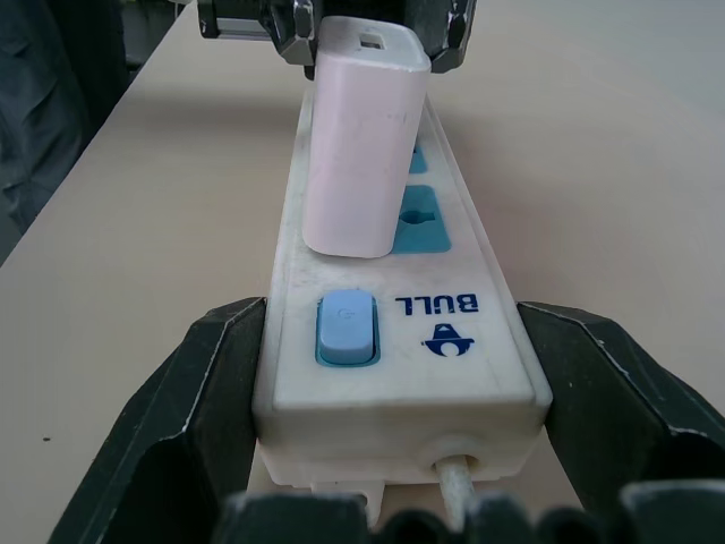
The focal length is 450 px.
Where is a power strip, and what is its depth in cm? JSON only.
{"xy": [454, 384], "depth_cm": 8.1}
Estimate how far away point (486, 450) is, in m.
0.085
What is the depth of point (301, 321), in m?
0.092
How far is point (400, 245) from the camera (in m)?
0.110
